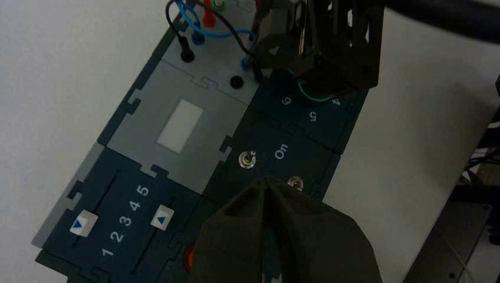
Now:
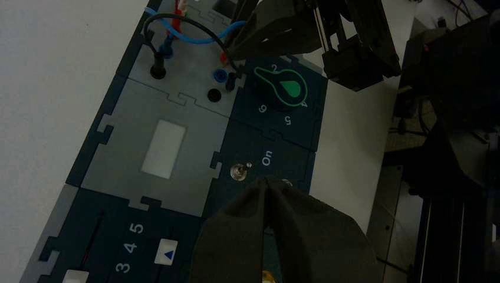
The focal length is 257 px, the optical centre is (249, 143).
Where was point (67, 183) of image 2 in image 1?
[98, 141]
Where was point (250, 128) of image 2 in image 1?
[269, 119]
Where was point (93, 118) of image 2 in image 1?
[127, 91]
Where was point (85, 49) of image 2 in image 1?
[132, 33]
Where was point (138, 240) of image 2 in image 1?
[142, 201]
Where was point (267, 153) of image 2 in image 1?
[282, 146]
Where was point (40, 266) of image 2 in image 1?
[67, 202]
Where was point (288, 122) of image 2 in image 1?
[313, 119]
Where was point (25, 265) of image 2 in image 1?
[58, 198]
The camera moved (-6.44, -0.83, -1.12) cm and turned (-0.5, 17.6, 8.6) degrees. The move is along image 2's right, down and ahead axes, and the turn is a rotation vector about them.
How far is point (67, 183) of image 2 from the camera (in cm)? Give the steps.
Same point in image 1: (98, 141)
Lens distortion: small
Corrected for the turn = (98, 141) rotated by (0.5, -17.6, -8.6) degrees = (-35, 174)
Parallax in x = -35 - 67 = -102 px
Pixels from centre = -35 - 249 = -284 px
Depth = (focal length * move right - pixels from centre * move ahead) / parallax = (257 * (-6.44) - (-284) * (-1.12)) / (-102) = (-1655.08 - 318.08) / (-102) = -1973.16 / (-102) = 19.3 cm
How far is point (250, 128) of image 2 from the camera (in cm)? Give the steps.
Same point in image 1: (269, 119)
Lens distortion: small
Corrected for the turn = (269, 119) rotated by (0.5, -17.6, -8.6) degrees = (185, 119)
Parallax in x = 185 - 250 = -65 px
Pixels from centre = 185 - 249 = -64 px
Depth = (focal length * move right - pixels from centre * move ahead) / parallax = (257 * (-6.44) - (-64) * (-1.12)) / (-65) = (-1655.08 - 71.68) / (-65) = -1726.76 / (-65) = 26.6 cm
